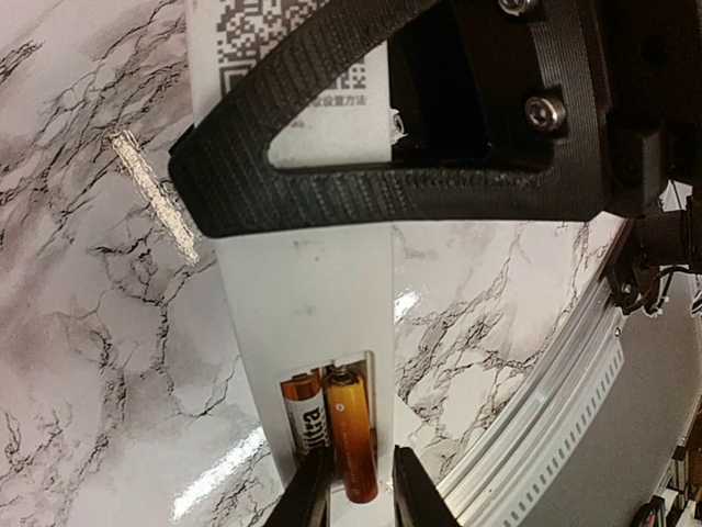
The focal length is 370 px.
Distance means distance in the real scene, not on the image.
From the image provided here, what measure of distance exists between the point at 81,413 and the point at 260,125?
0.186 meters

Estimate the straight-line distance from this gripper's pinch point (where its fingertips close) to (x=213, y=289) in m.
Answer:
0.119

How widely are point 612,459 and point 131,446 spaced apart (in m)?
0.483

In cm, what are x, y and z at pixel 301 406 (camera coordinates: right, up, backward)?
(-1.3, -3.1, -8.0)

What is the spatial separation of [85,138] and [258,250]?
0.540 feet

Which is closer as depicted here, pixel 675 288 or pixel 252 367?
pixel 252 367

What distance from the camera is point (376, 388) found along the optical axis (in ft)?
0.273

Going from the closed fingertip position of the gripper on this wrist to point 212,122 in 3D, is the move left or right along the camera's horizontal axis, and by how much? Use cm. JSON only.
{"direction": "left", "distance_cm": 2.1}

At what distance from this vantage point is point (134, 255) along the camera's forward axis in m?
0.160

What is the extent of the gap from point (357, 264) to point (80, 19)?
9.14 inches

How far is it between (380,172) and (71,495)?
0.744ft

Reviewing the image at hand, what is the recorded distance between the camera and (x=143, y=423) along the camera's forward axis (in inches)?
6.20

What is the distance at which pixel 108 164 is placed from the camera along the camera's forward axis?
0.506 feet

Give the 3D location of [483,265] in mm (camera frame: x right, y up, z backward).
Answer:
(87, 4, -247)

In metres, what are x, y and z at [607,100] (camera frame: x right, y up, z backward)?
(0.042, 0.029, -0.048)

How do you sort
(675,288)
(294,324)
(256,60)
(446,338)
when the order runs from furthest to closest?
(675,288)
(446,338)
(294,324)
(256,60)

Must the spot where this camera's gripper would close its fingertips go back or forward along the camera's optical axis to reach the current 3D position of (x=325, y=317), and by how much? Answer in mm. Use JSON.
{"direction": "back", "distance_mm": 20}

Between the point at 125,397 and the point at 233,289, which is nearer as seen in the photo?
the point at 233,289

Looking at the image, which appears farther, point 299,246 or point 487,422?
point 487,422

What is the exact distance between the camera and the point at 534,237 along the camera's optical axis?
0.272 m

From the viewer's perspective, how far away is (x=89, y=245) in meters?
0.150

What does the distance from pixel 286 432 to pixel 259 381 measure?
0.056ft

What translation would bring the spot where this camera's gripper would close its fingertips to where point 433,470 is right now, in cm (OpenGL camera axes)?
(5.1, -8.4, -13.4)

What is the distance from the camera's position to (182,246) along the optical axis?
170 millimetres

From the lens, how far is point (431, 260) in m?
0.230

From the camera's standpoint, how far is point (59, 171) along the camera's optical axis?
143mm

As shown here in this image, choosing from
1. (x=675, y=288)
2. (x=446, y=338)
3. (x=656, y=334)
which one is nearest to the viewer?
(x=446, y=338)
